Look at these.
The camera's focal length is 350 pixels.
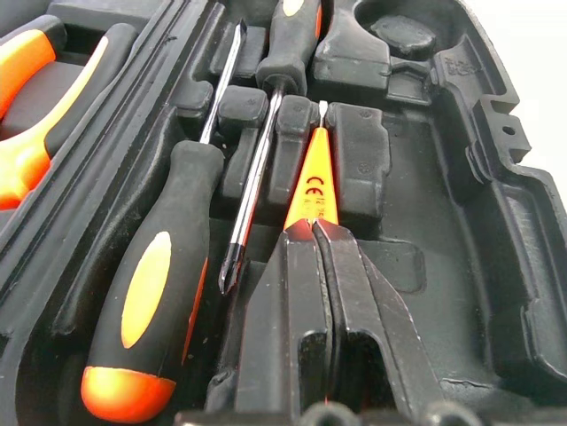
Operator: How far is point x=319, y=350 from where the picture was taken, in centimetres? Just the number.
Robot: 6.1
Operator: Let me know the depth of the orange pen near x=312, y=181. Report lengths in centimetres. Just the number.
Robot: 11.7
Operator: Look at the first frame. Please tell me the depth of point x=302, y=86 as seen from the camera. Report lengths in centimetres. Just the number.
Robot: 15.1
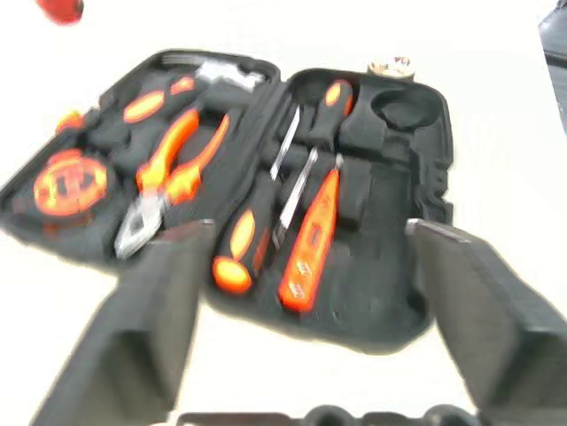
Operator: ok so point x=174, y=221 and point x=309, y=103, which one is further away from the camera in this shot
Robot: point x=309, y=103
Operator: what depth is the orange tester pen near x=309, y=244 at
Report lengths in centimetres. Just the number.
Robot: 20.5
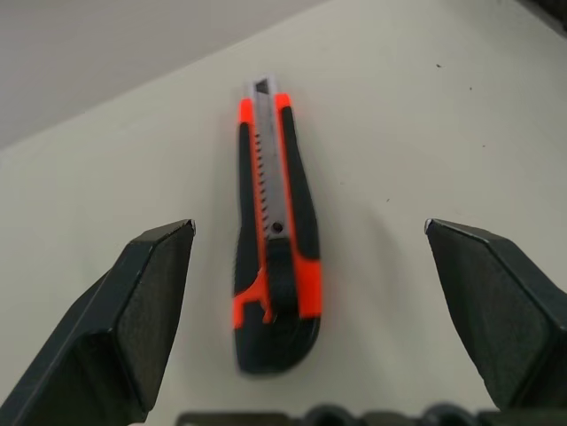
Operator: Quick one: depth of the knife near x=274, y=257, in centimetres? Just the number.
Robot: 14.0
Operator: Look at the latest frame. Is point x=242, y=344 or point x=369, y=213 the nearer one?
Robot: point x=242, y=344
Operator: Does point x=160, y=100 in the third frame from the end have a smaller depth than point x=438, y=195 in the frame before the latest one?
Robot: yes
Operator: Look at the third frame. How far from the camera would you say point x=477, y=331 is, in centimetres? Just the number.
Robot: 7.8
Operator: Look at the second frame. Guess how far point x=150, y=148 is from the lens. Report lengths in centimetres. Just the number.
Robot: 25.2
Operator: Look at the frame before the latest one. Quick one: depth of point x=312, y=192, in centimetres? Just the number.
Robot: 23.5
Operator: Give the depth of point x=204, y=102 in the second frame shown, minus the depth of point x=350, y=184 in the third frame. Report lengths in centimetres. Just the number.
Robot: 12.7
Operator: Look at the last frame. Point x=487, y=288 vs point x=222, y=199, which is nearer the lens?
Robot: point x=487, y=288
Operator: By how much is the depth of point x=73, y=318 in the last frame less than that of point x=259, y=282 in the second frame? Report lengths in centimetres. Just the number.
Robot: 13.2
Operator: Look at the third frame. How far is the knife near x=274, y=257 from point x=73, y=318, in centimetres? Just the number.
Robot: 8.6
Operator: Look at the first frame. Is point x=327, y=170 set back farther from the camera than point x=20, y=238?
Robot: yes
